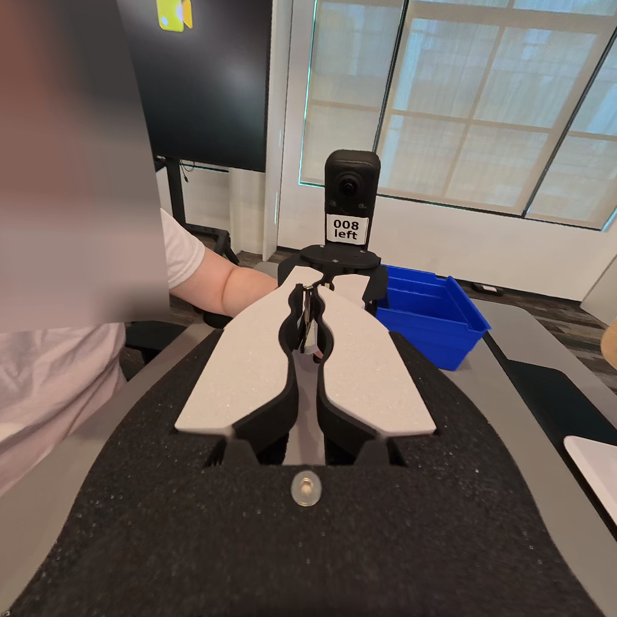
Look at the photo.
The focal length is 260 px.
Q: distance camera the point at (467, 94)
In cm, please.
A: 223.4
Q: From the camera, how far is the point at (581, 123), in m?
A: 2.187
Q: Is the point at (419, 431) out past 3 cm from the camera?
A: Yes.
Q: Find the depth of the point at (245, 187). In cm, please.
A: 262.7
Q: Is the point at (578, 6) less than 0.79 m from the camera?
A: No.
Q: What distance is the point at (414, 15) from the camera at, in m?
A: 2.068
